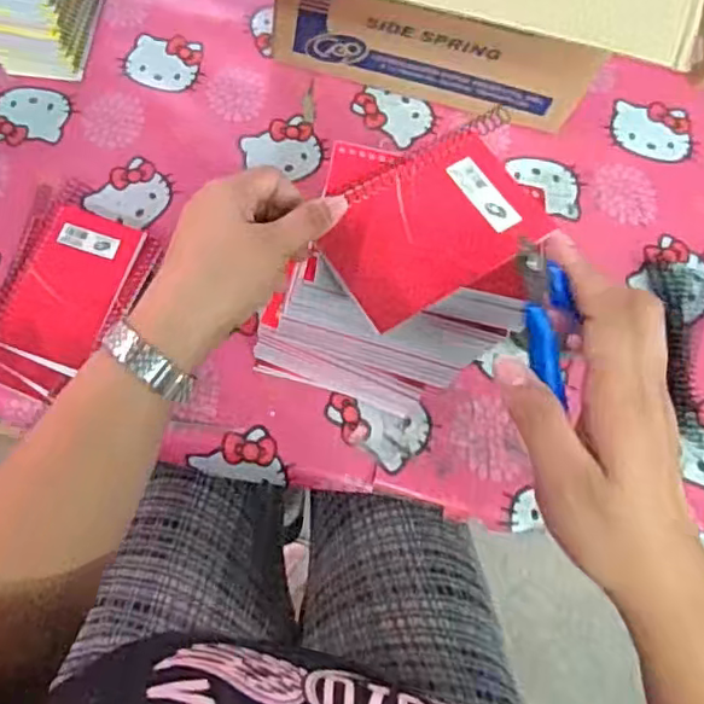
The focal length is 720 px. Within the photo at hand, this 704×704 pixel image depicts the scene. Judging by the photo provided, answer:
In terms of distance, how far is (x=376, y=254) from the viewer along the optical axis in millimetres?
413

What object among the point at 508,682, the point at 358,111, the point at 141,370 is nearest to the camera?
the point at 141,370

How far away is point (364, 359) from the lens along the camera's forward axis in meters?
0.55

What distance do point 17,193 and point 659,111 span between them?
0.66 m

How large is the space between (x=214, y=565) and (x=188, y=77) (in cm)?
46.6

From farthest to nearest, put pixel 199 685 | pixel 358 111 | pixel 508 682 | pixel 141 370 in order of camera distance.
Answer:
pixel 358 111
pixel 508 682
pixel 141 370
pixel 199 685

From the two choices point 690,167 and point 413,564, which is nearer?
point 413,564

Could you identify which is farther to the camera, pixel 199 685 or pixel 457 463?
pixel 457 463

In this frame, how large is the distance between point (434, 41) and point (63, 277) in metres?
0.40

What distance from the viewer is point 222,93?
2.279 ft

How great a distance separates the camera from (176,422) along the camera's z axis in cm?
58.3

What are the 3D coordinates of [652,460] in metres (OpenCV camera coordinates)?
(0.124, 0.041, 0.344)

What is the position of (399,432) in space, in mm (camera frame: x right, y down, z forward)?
(31, 58, 622)

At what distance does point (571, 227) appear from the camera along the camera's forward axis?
0.72 meters

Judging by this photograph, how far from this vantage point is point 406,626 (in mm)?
581

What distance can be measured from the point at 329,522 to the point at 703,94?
0.58 m

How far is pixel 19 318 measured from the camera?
1.765ft

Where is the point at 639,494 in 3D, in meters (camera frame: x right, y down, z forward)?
(0.116, 0.054, 0.340)

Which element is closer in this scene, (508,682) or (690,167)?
(508,682)

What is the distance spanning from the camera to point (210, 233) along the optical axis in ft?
1.19

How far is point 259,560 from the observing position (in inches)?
25.61

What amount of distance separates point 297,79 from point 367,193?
35.5cm

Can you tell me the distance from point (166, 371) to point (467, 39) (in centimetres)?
47.0
